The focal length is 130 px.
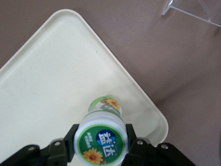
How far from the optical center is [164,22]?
201 mm

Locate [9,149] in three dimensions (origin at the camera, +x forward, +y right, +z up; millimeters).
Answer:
(261, -202, -131)

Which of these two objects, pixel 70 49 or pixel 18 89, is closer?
pixel 70 49

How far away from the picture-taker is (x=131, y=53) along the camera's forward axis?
0.699 ft

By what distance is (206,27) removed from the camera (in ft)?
0.64

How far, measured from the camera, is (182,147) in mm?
223

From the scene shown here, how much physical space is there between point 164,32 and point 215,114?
0.15 metres

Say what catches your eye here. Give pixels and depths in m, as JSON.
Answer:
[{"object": "small green gum bottle", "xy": [101, 141], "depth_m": 0.125}]

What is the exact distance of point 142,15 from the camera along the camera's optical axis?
0.20 meters

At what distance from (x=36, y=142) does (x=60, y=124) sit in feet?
0.21

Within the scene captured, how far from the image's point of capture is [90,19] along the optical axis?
21.4 centimetres

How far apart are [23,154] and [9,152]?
0.776ft

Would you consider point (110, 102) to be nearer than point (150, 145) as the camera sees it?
No

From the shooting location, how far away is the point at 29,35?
0.23 m

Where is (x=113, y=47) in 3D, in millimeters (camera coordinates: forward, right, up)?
(215, 2, 57)

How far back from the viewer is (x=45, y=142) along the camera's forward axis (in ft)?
0.82

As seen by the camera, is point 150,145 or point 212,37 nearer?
point 150,145

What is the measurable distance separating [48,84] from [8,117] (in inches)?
4.23
